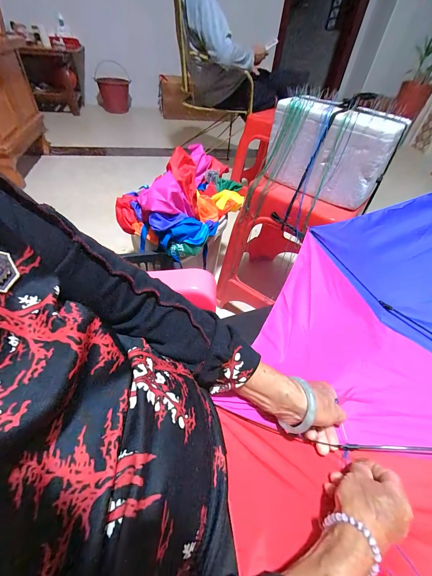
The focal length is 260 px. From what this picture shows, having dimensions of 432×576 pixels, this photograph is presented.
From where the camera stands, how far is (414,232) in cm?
52.8

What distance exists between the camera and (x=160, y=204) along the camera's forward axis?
67.9cm

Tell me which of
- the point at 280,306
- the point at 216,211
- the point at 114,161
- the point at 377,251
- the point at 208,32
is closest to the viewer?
the point at 280,306

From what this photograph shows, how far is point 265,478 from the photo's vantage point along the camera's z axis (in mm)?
307

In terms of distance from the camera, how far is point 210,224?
80.8cm

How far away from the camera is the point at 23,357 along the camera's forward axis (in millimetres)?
166

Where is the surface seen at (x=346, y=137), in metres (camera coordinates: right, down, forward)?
(0.290, -0.335, 0.574)

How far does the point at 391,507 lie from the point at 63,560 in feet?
0.974

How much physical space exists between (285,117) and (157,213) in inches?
15.66

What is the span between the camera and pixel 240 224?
796mm

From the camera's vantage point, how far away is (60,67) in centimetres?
205.4

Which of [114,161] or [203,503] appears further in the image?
[114,161]

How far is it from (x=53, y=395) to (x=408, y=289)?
0.591 meters

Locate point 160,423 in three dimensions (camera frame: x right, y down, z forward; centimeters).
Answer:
(-4.7, 11.5, 21.9)

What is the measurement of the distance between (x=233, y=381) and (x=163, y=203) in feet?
1.691

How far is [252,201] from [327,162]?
0.204m

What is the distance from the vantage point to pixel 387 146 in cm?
52.9

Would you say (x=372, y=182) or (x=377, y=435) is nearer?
(x=377, y=435)

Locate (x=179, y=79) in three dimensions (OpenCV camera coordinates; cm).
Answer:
(-32.3, -183.7, 227.1)

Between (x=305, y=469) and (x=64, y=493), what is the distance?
0.296 metres

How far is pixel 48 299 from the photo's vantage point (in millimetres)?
186

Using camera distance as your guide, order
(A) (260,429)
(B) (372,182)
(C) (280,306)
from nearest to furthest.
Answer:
(A) (260,429)
(C) (280,306)
(B) (372,182)

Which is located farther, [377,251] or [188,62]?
[188,62]
